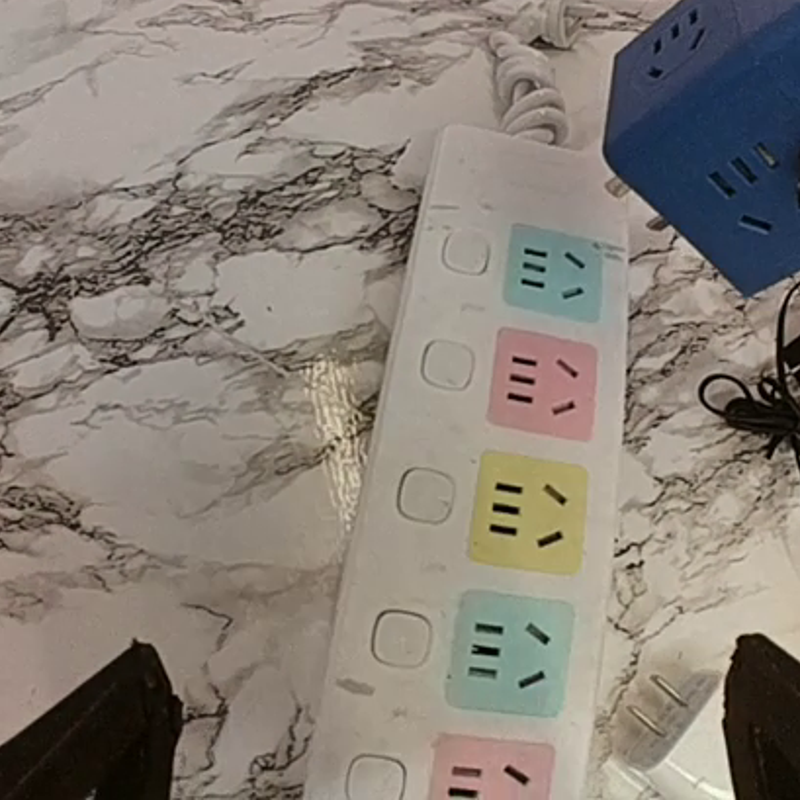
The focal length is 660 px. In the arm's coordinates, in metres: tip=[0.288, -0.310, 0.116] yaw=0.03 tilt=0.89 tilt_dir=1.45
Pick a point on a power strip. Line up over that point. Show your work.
Power strip: pixel (462, 673)
Where the gripper would land: (401, 666)
Offset right in the picture ≈ 0.017 m
Offset up in the picture ≈ -0.003 m
Picture right, in the arm's axes = (cos(yaw), sin(yaw)) = (cos(0.03), sin(0.03)) = (1.000, 0.030)
Picture up, in the arm's axes = (-sin(yaw), cos(yaw)) = (-0.030, 1.000)
Move = offset right × picture right + offset up × picture up = 0.017 × (1.000, 0.030) + (-0.003) × (-0.030, 1.000) = (0.017, -0.002) m
Target = tip + move = (0.288, -0.310) + (0.017, -0.002) = (0.305, -0.312) m
Length of the move = √(0.017² + (-0.002)²) = 0.017 m
Lined up already (within 0.02 m)? 0.017 < 0.02, so yes
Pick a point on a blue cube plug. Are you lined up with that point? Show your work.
Blue cube plug: pixel (724, 90)
Where the gripper would land: (401, 666)
Offset right in the picture ≈ 0.055 m
Offset up in the picture ≈ 0.106 m
Picture right, in the arm's axes = (cos(yaw), sin(yaw)) = (cos(0.03), sin(0.03)) = (1.000, 0.030)
Picture up, in the arm's axes = (-sin(yaw), cos(yaw)) = (-0.030, 1.000)
Move = offset right × picture right + offset up × picture up = 0.055 × (1.000, 0.030) + 0.106 × (-0.030, 1.000) = (0.052, 0.108) m
Target = tip + move = (0.288, -0.310) + (0.052, 0.108) = (0.340, -0.202) m
Length of the move = √(0.052² + 0.108²) = 0.120 m
Lined up (within 0.02 m)? 0.120 ≥ 0.02, so no
